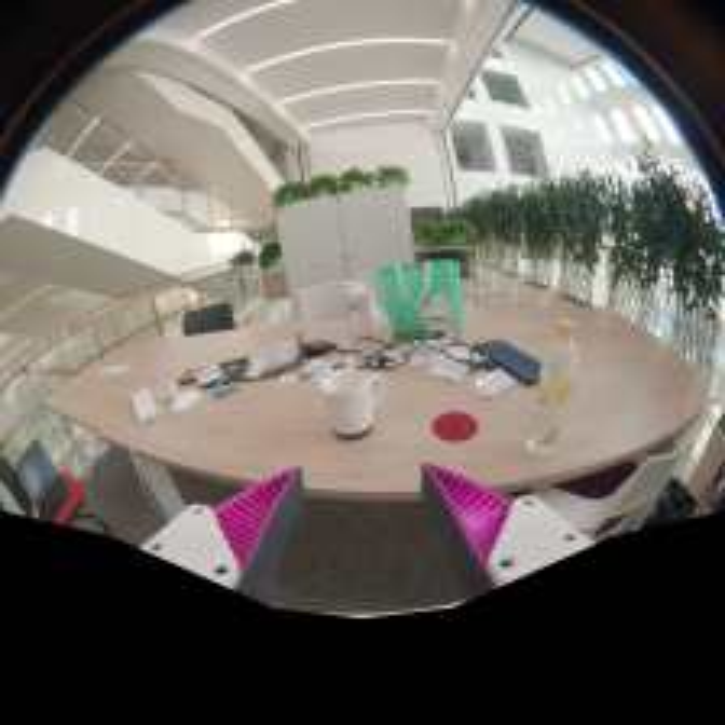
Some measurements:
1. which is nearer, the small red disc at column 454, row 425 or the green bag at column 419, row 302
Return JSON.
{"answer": "small red disc"}
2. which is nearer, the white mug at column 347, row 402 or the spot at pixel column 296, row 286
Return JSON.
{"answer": "white mug at column 347, row 402"}
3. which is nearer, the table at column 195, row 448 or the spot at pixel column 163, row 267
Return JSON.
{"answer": "table at column 195, row 448"}
